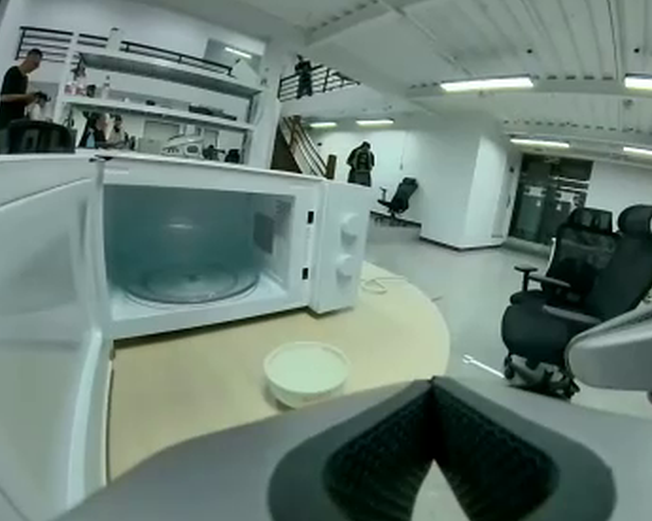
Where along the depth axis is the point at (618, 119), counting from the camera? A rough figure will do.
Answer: 2.44m
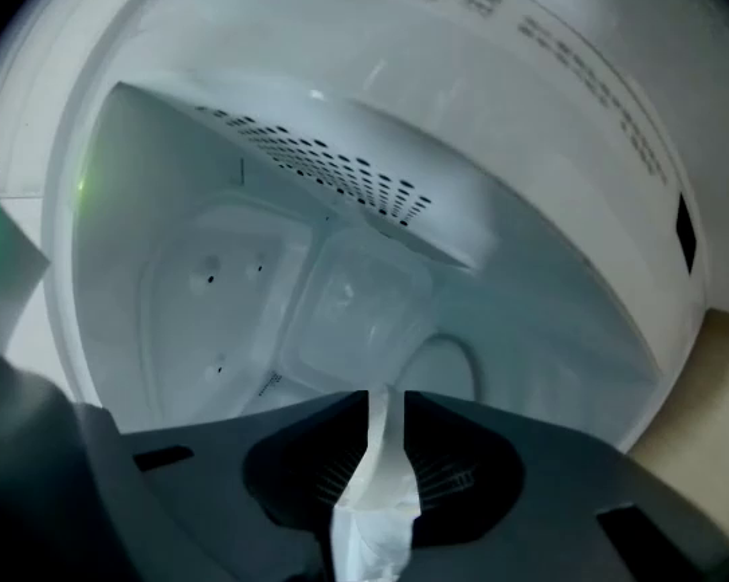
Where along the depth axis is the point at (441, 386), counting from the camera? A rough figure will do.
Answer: 0.16m
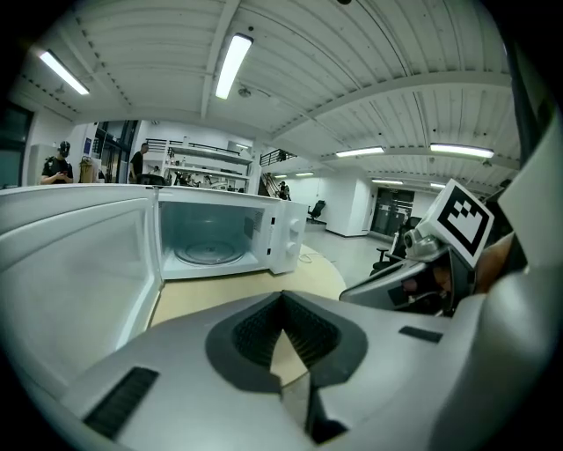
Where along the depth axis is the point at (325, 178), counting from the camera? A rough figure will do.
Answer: 5.47m
